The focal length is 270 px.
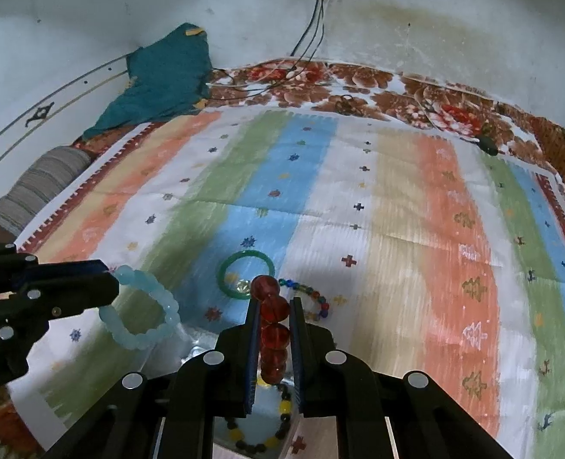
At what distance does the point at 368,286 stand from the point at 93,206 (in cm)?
56.0

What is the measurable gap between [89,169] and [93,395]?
0.635 metres

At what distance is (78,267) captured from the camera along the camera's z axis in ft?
0.354

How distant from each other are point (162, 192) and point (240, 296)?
282mm

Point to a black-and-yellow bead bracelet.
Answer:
(262,432)

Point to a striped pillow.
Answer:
(35,191)

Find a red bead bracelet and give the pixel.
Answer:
[273,330]

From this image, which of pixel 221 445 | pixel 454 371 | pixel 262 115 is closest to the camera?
pixel 221 445

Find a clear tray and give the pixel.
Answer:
(275,458)

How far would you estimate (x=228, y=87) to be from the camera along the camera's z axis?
0.850 meters

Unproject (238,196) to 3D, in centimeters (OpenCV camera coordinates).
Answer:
(-7.5, -5.6, 44.8)

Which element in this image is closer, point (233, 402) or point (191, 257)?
point (233, 402)

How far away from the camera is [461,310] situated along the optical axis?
272mm

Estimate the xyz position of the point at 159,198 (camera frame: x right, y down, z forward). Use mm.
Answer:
(-229, -60, 457)

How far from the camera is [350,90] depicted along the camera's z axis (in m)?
0.750

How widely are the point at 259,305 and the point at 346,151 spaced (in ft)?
1.574

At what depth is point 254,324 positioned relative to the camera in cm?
9.6

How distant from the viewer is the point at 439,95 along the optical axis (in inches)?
26.43

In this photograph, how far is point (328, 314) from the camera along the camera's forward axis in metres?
0.290

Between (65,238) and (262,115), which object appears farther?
(262,115)

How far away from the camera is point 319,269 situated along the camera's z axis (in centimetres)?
33.3
